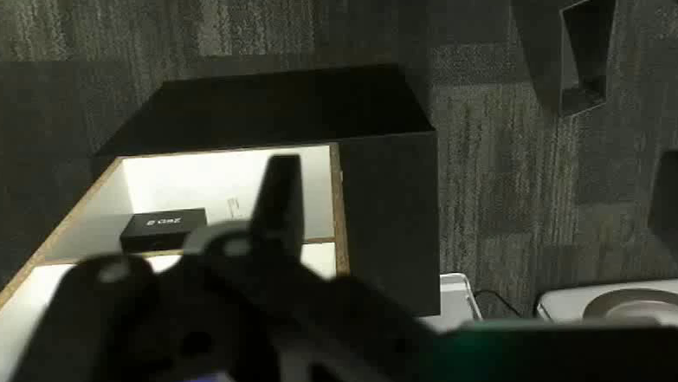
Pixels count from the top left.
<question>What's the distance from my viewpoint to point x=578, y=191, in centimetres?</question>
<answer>146.4</answer>
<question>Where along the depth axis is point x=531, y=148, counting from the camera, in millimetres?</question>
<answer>1423</answer>
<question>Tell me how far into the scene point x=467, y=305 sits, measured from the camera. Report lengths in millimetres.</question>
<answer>1478</answer>
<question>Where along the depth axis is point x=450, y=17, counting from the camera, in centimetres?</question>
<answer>130.6</answer>
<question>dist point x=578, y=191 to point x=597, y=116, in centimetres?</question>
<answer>18.1</answer>
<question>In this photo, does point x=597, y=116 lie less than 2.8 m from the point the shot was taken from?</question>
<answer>yes</answer>
